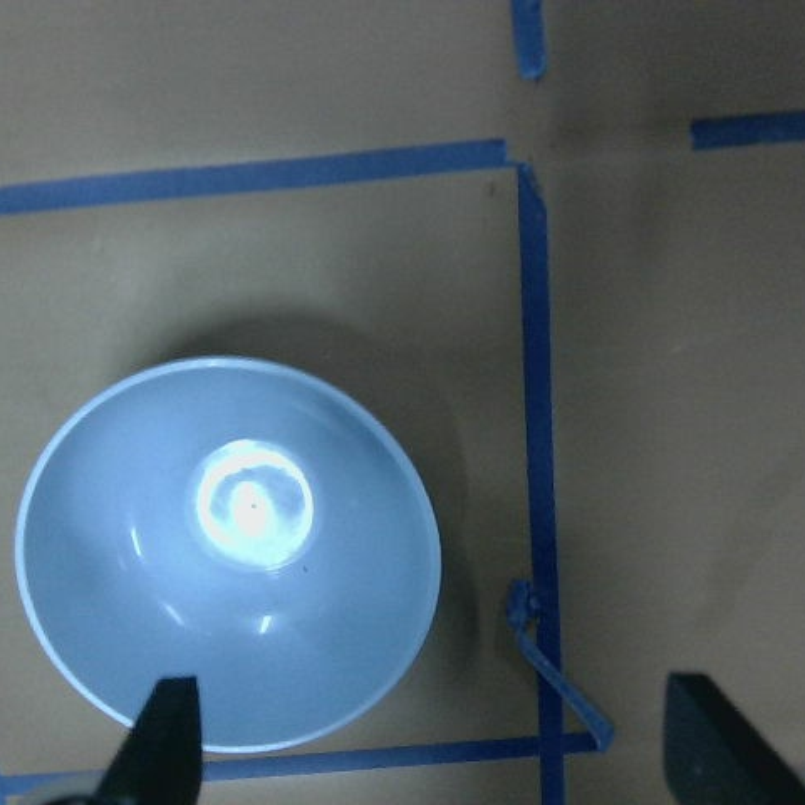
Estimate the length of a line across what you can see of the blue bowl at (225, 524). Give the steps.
Physical size ~ 13.4 cm
Opposite edges: (26, 490), (432, 615)
Size in the image = sqrt((432 - 26)**2 + (615 - 490)**2) = 425 px
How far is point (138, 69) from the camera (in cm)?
26.0
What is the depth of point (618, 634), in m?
0.312
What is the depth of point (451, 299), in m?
0.278
